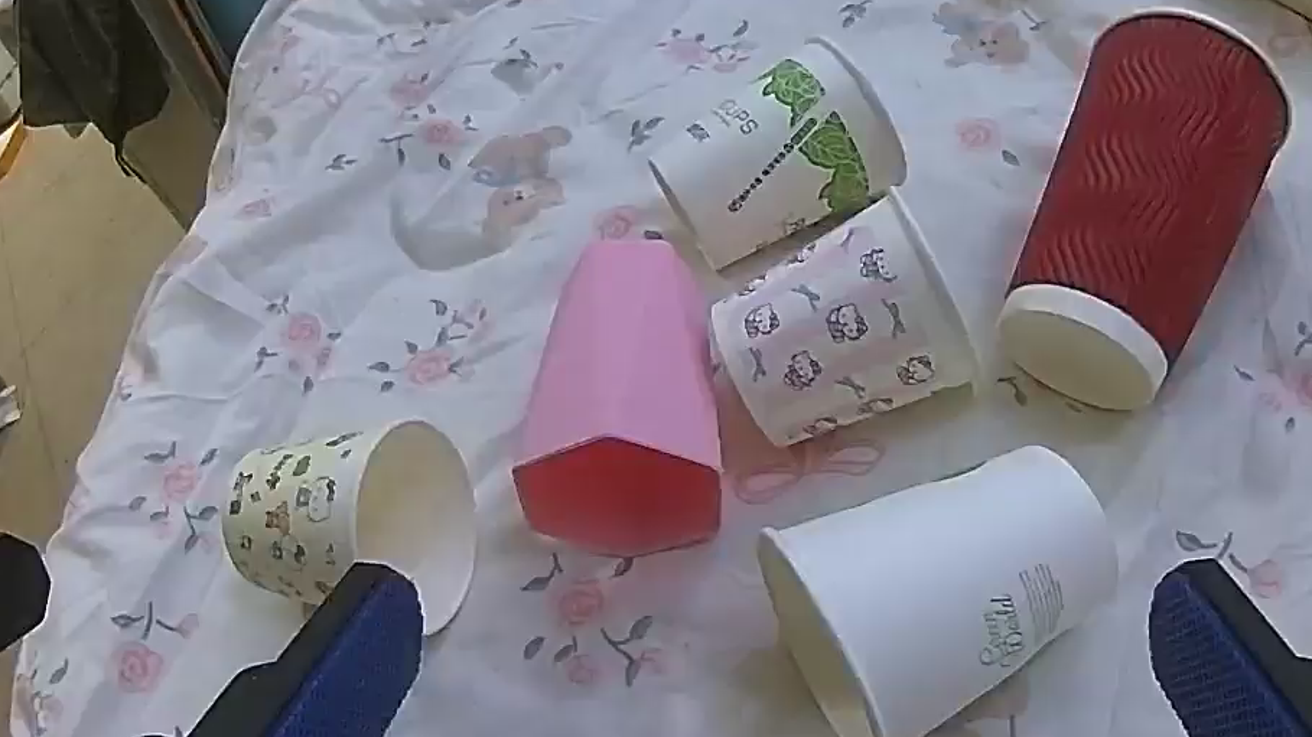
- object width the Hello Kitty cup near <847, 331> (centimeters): 7.1
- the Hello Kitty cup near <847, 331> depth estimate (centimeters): 26.3
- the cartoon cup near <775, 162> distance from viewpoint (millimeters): 320
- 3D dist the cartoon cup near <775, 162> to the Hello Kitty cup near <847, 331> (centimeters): 8.5
